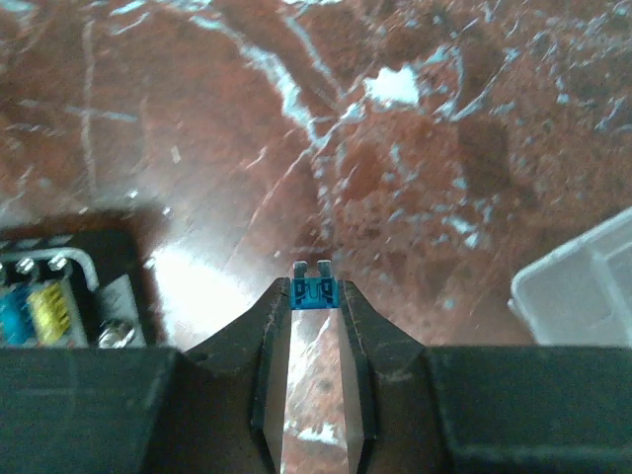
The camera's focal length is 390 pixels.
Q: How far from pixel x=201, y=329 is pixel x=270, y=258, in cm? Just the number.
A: 4.6
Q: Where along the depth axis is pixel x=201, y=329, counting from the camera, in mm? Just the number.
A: 174
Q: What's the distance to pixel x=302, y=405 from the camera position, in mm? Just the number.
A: 185
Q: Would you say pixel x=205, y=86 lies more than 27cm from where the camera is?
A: no
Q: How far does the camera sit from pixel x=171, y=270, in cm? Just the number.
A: 16.6
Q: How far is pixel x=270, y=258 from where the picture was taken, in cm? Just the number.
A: 16.5
